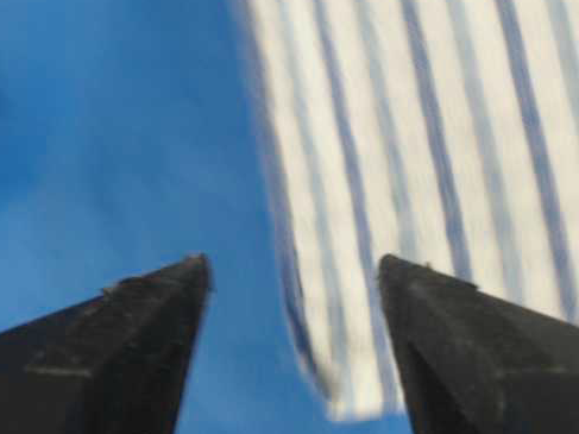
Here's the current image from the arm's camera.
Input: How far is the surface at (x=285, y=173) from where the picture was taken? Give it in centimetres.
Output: 25.8 cm.
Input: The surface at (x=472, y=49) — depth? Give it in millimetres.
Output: 239 mm.
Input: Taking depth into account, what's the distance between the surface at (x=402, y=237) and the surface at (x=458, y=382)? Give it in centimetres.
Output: 13.8 cm.
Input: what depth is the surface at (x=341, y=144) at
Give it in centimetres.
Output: 25.1 cm.
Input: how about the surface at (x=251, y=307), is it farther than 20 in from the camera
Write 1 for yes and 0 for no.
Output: 0
